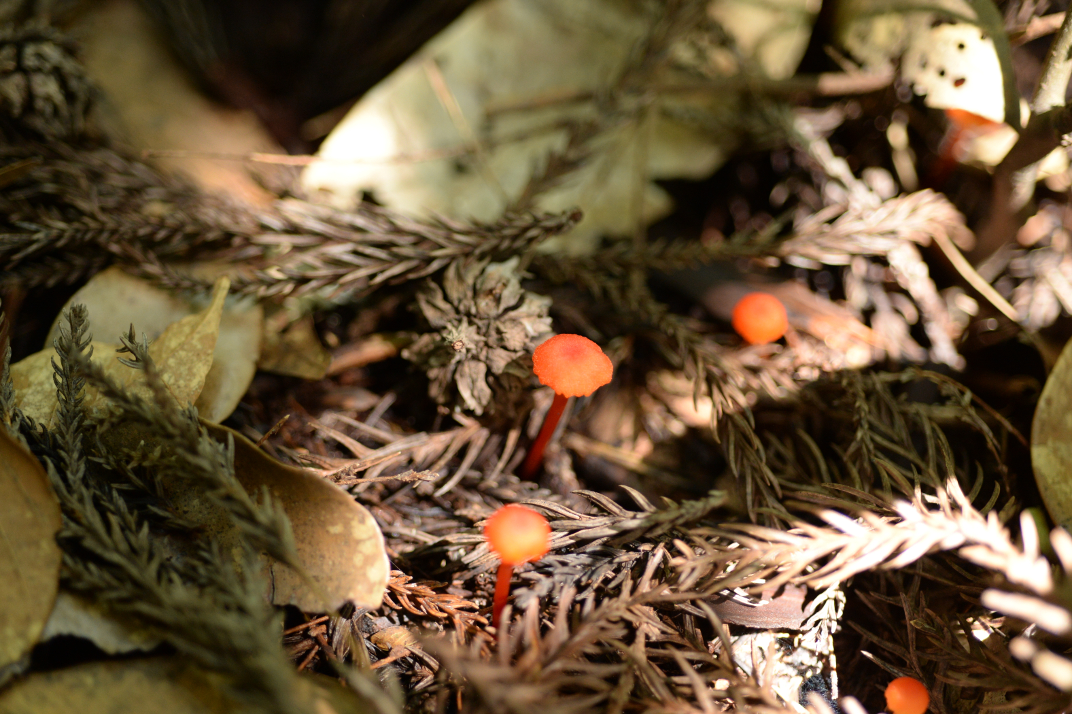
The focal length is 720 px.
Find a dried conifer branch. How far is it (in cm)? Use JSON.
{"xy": [381, 245], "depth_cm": 12.1}
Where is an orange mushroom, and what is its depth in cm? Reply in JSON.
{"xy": [566, 383], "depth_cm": 9.8}
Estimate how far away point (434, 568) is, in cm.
10.4
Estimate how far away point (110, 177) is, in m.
0.123
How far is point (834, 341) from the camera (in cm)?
13.2
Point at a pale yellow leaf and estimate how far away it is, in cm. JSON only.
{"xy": [189, 347], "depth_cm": 10.2}
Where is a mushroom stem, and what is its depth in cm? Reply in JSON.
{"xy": [544, 436], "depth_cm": 11.1}
